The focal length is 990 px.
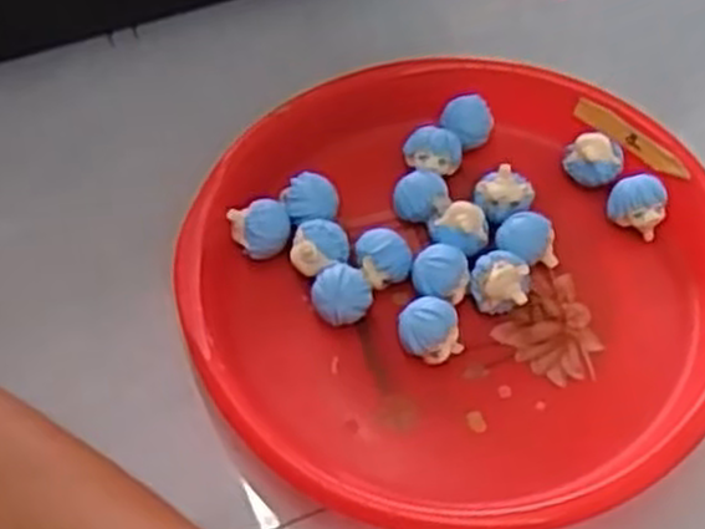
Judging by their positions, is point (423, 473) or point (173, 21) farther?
point (173, 21)

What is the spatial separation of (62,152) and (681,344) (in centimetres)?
34.7

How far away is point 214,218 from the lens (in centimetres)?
47.6

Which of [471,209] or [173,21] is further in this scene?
[173,21]

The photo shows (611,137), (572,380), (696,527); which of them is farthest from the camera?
(611,137)

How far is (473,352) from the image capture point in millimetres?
450

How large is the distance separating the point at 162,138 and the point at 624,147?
0.26m

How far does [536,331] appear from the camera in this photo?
0.46m

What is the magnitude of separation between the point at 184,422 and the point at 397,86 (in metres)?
0.21

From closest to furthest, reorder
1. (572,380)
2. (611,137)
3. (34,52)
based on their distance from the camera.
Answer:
1. (572,380)
2. (611,137)
3. (34,52)

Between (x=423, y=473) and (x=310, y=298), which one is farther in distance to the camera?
(x=310, y=298)

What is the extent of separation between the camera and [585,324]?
459mm

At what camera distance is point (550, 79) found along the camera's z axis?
0.51 meters

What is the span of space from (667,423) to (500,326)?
0.289ft

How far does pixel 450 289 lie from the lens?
45.1cm

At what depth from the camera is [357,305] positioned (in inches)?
17.56

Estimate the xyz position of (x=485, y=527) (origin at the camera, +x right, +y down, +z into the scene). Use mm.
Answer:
(51, 100, 378)

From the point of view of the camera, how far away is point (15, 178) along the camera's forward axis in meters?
0.55

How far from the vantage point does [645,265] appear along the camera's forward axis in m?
0.47

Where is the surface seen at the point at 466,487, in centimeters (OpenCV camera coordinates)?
(4.7, 9.2, 41.0)

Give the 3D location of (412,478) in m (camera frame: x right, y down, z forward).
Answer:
(0.025, 0.090, 0.418)

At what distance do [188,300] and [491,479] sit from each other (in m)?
0.15

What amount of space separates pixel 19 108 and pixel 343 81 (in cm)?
19.5
